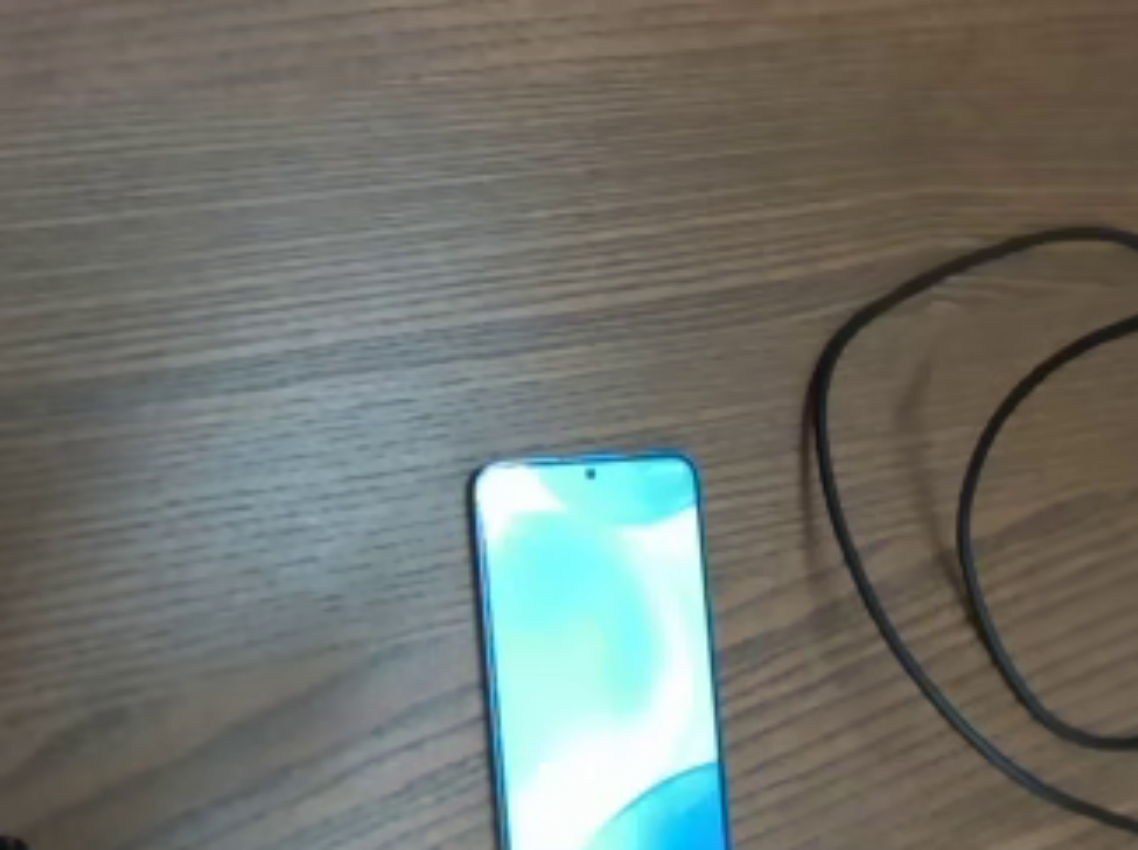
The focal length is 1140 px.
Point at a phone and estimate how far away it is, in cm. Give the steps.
Pixel: (583, 519)
Edge pixels: (493, 720), (716, 701)
Size in the image = sqrt((716 - 493)^2 + (720 - 701)^2) = 224 px
Real size ≈ 7.4 cm
Distance from the camera = focal length * real size / size in the image = 1140 * 7.4 / 224 = 37.7 cm
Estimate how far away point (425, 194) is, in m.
0.356
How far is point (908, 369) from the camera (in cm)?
41.6
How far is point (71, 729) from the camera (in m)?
0.311
